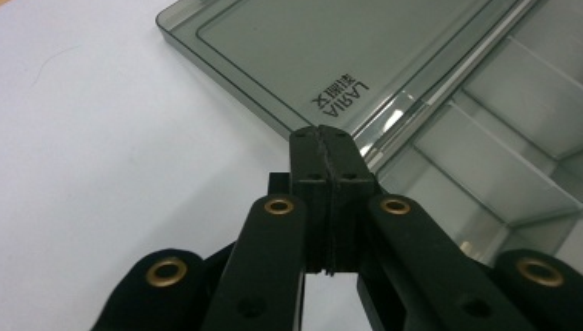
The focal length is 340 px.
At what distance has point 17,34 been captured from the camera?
183 millimetres

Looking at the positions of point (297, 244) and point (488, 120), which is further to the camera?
point (488, 120)

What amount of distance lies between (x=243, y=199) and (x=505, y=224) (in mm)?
126

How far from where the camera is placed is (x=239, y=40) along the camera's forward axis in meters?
0.19

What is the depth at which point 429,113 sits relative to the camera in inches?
5.15

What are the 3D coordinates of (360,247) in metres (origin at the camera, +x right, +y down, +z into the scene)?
(0.018, 0.021, 0.085)

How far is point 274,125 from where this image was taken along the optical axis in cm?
17.1

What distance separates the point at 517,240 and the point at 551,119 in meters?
0.06

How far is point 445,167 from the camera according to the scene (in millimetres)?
163

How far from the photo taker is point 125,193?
0.513 ft

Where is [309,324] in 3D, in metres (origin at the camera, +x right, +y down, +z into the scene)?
(0.008, 0.067, 0.141)

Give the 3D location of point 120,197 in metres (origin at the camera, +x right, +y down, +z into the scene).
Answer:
(-0.080, 0.015, 0.156)

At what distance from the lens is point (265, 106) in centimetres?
17.3

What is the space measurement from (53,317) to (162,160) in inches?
3.09

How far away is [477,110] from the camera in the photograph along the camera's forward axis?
0.18 metres

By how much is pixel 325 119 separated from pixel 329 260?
0.323 ft

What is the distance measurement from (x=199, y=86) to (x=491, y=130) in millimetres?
158

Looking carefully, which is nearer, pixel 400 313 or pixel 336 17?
pixel 400 313

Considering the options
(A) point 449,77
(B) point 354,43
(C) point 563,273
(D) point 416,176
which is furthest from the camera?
(B) point 354,43

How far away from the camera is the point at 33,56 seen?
17.9cm

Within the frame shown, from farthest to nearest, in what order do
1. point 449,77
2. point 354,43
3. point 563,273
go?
point 354,43 > point 449,77 > point 563,273

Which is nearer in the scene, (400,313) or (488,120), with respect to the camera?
(400,313)

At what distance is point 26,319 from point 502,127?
0.24 m
